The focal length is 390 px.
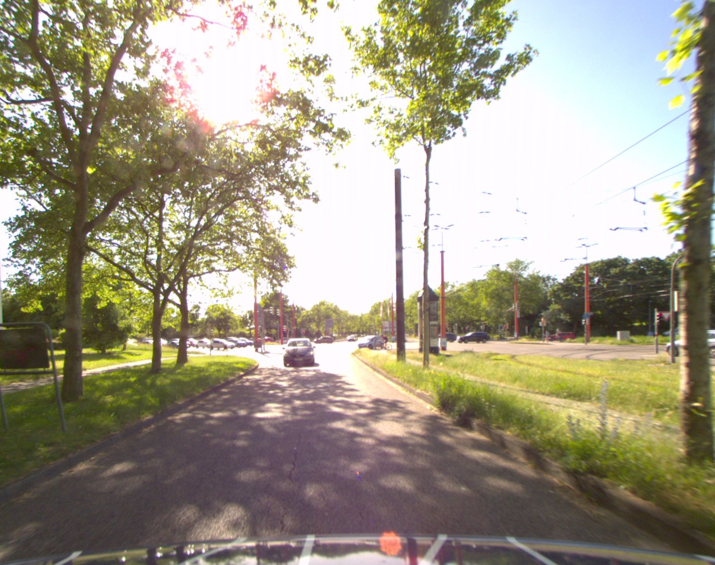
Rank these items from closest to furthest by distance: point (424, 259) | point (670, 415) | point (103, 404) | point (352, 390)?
point (670, 415)
point (103, 404)
point (352, 390)
point (424, 259)

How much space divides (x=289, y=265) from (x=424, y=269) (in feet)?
36.3

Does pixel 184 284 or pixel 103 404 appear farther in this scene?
pixel 184 284

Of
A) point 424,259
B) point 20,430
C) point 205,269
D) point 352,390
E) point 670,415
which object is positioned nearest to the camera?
point 20,430

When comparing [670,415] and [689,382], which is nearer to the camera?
[689,382]

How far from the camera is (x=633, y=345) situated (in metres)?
45.7

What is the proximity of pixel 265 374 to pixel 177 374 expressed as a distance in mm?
3946

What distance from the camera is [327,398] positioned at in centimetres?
1038

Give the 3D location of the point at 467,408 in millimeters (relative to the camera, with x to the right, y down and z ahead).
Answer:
(1992, 2333, 7208)

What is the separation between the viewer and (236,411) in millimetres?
8469

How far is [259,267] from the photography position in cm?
2561

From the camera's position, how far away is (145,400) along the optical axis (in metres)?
8.40

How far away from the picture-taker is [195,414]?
828 cm

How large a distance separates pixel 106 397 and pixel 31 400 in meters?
1.87

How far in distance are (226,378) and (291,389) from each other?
307 centimetres

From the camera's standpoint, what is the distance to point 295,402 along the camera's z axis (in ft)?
31.9

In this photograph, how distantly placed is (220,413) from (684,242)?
323 inches

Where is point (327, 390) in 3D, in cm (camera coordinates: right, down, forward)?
(-100, 341, 1194)

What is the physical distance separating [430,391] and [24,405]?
32.7 feet

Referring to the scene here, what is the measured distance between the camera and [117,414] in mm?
7099

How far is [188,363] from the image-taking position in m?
23.9

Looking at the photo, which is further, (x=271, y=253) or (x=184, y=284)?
(x=184, y=284)

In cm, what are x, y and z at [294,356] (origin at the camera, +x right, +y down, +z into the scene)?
(-369, 423, 2155)
